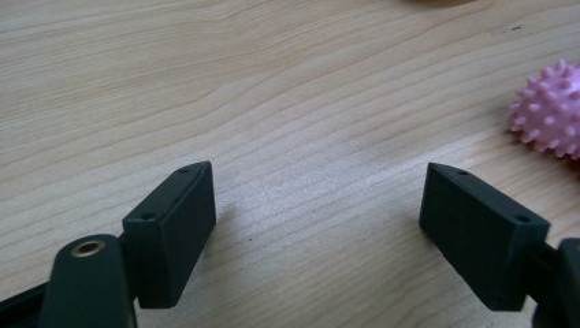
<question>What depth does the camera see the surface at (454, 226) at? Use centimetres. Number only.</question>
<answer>7.7</answer>
